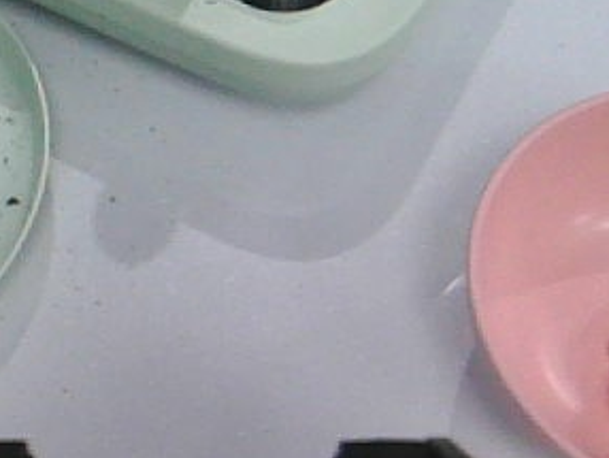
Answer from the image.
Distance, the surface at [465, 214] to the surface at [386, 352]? I'd say 62 mm.
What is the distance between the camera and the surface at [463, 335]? Around 375 mm.
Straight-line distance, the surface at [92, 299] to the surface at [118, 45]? roughly 109 mm
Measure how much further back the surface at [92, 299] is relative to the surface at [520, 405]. I'd say 60 mm.
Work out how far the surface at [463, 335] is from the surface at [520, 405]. That's roughly 68 mm.
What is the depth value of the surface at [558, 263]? 372 mm, roughly.
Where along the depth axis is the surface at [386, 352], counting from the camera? Looks like 370 mm.
